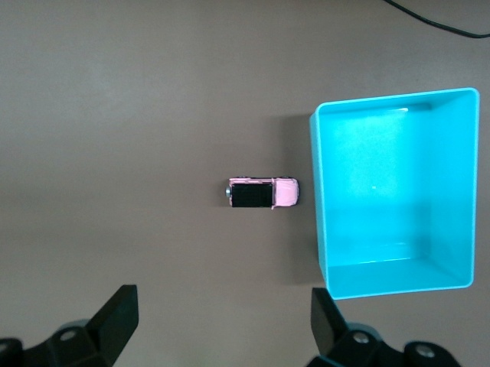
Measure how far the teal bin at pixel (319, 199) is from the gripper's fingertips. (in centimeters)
37.0 cm
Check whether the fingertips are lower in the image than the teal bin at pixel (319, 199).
yes
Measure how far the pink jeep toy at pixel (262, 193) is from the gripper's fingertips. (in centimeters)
35.7 cm
